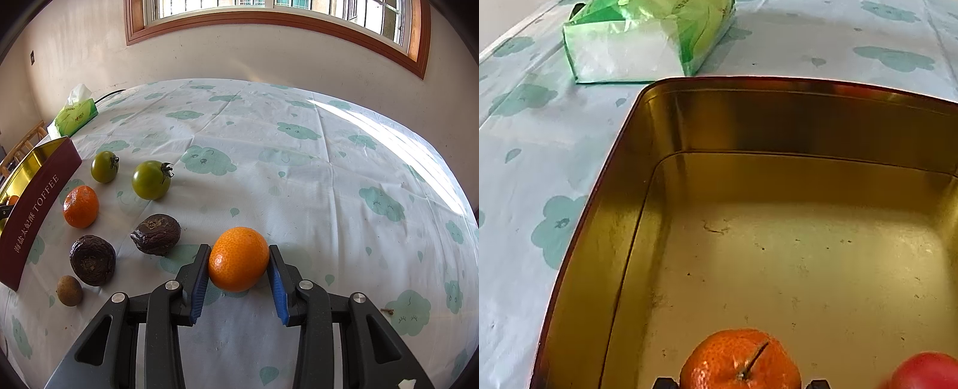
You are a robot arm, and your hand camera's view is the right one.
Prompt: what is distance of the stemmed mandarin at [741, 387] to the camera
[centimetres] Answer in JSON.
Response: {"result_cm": 9.7}

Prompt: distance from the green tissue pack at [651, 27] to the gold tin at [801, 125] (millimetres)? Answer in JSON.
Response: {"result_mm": 126}

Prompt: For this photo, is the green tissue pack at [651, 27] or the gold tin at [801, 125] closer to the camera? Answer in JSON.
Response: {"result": "gold tin"}

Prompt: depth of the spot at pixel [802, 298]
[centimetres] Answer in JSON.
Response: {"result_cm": 15.1}

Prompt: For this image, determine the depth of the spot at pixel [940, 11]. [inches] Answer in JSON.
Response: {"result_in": 15.3}

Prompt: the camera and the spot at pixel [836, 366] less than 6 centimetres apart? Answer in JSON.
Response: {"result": false}

